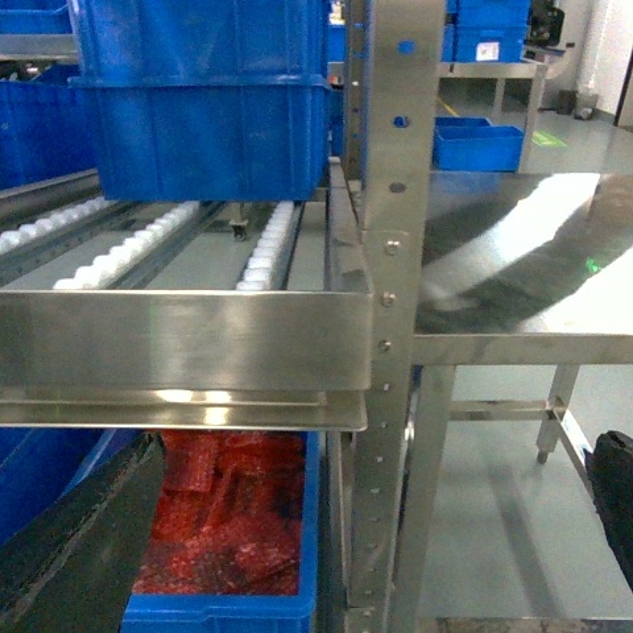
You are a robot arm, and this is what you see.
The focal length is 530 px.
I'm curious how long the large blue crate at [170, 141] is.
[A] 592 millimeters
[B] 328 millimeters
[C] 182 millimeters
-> B
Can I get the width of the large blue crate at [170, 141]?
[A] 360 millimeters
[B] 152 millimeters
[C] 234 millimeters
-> B
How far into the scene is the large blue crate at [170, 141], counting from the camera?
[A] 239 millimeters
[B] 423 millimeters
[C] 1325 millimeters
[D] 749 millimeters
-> D
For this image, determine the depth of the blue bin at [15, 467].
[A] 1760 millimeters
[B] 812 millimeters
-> B
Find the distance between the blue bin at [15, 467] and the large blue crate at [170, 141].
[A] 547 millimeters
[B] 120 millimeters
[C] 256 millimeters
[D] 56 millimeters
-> A
